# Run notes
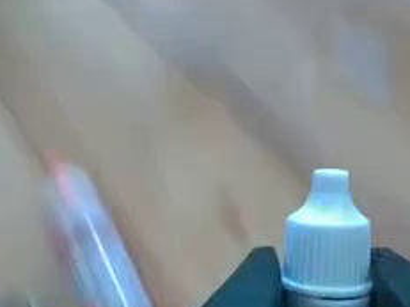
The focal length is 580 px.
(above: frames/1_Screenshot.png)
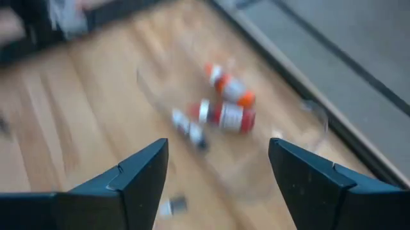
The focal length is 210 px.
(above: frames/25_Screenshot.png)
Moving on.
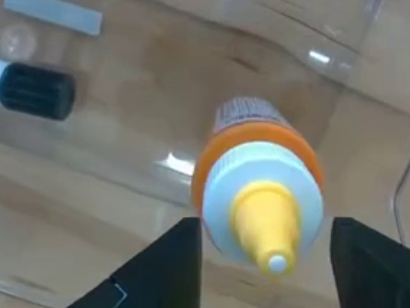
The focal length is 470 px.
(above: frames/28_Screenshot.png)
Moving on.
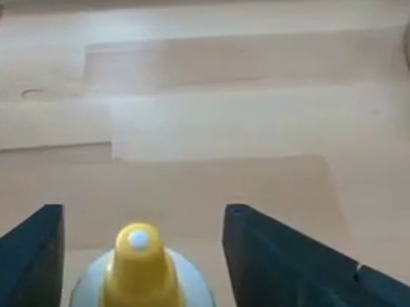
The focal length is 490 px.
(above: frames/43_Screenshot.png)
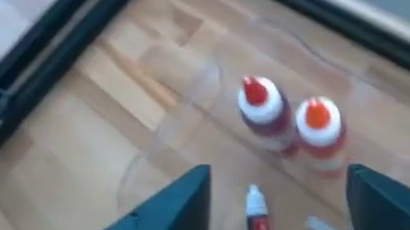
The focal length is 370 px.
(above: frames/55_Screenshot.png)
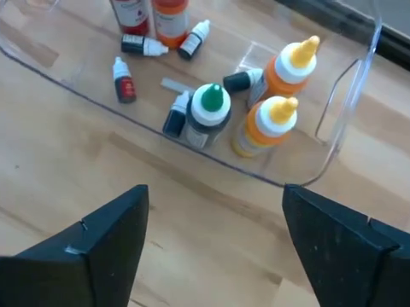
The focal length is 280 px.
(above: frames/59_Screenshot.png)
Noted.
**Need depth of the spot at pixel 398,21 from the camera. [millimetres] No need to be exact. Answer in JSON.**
{"result_mm": 327}

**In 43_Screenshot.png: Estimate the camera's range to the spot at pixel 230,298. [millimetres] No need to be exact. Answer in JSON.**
{"result_mm": 192}

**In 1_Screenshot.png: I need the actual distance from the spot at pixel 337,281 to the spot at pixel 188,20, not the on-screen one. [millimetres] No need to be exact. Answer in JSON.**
{"result_mm": 306}

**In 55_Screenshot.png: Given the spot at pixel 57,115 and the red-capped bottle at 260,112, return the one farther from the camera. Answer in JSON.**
{"result": "spot at pixel 57,115"}

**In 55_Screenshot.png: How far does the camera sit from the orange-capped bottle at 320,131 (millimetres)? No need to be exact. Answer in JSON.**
{"result_mm": 220}

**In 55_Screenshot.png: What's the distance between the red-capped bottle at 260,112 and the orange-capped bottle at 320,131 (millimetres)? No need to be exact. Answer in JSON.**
{"result_mm": 41}

